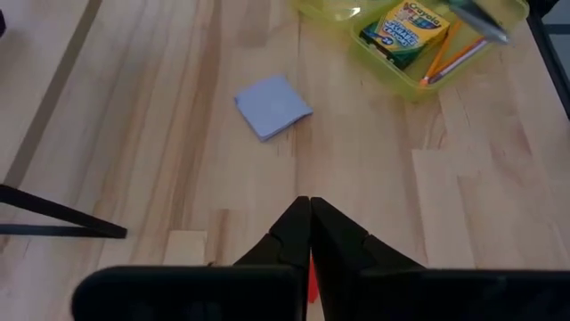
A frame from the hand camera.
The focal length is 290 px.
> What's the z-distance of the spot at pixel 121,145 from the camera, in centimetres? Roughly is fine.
Approximately 35cm.
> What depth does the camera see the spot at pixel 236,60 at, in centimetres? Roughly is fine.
Approximately 41cm.
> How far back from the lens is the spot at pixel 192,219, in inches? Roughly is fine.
It's about 12in away.
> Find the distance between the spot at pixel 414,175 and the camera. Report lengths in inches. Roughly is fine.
13in, roughly.
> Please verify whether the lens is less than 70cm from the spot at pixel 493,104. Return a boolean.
true
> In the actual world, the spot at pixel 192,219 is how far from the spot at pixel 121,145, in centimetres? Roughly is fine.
My estimate is 14cm.
